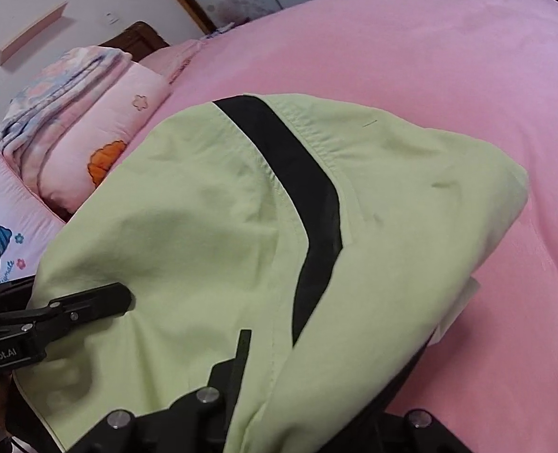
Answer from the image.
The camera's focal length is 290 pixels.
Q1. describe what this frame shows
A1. A black gripper at a piece of pale green fabric with a black stripe, held up over a pink bed with folded bedding and a pillow at the left.

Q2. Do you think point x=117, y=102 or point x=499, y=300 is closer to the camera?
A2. Point x=499, y=300.

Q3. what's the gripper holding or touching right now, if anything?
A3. light green fabric with a black stripe

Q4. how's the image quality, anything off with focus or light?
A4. decent indoor light, slightly soft

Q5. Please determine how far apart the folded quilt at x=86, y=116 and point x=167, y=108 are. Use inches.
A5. Approx. 11.3 inches.

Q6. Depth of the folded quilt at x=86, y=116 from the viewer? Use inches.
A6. Approx. 28.9 inches.

